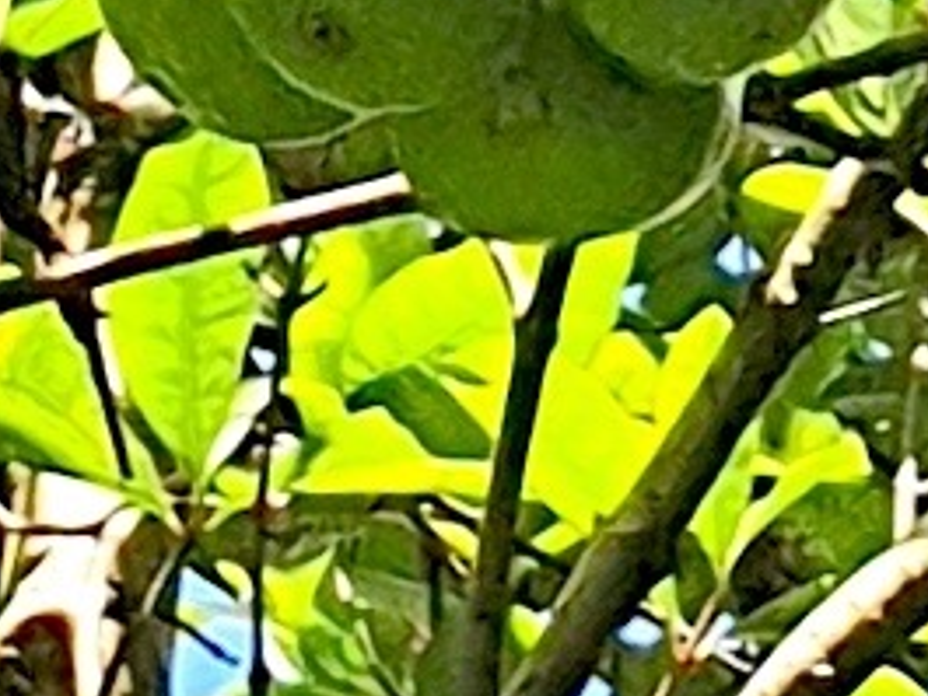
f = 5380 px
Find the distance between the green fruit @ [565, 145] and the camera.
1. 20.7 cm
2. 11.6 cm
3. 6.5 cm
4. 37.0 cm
4
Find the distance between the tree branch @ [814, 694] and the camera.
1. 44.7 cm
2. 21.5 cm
1
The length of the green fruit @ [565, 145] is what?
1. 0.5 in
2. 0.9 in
2
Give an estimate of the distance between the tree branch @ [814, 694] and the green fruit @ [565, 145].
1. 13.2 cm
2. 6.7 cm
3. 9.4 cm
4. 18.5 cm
3
